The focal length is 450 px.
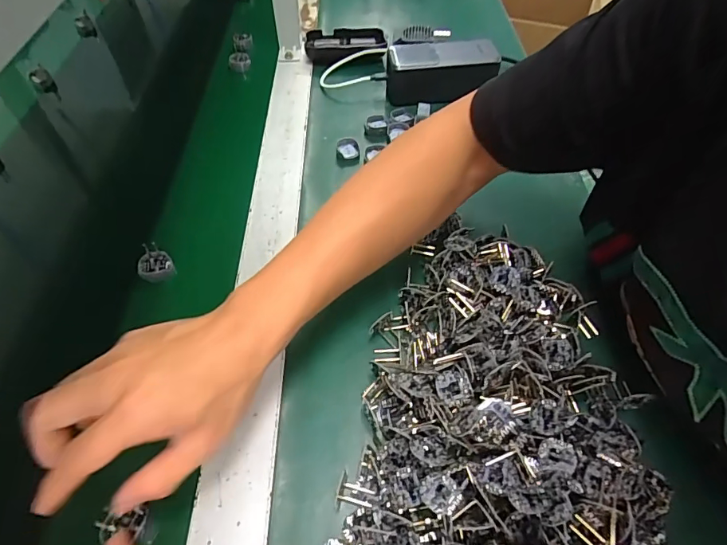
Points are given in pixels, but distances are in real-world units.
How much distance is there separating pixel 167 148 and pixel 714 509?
1516 mm

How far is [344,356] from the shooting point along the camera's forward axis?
353 mm

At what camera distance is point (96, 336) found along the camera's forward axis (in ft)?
3.237

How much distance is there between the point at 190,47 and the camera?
1198 mm

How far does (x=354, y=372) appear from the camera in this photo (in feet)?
1.138

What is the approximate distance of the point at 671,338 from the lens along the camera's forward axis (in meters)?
0.278

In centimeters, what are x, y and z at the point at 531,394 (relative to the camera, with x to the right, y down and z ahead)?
(11.8, 8.6, 31.7)

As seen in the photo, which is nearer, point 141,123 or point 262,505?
point 262,505

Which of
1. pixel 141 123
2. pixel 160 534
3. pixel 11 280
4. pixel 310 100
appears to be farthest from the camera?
pixel 141 123

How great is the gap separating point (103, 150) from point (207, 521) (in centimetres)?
133.8

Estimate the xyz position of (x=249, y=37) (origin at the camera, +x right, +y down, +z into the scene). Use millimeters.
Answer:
(-166, -344, 658)

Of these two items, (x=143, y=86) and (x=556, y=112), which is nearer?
(x=556, y=112)

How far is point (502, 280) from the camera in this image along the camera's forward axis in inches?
14.42

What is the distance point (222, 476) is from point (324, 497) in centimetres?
7.0

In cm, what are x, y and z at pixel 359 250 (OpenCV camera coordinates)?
(-0.3, -1.5, 31.4)

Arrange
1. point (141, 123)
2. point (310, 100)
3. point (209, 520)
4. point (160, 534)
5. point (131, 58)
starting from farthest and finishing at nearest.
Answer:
1. point (141, 123)
2. point (131, 58)
3. point (310, 100)
4. point (160, 534)
5. point (209, 520)

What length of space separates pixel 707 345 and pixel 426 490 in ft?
0.603

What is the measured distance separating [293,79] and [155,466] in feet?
1.599

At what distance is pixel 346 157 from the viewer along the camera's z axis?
49.2 cm

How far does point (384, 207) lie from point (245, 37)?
0.483 metres

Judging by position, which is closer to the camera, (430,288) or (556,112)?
(556,112)

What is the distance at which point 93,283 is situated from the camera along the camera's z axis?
3.134ft

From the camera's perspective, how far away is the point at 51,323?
923 millimetres
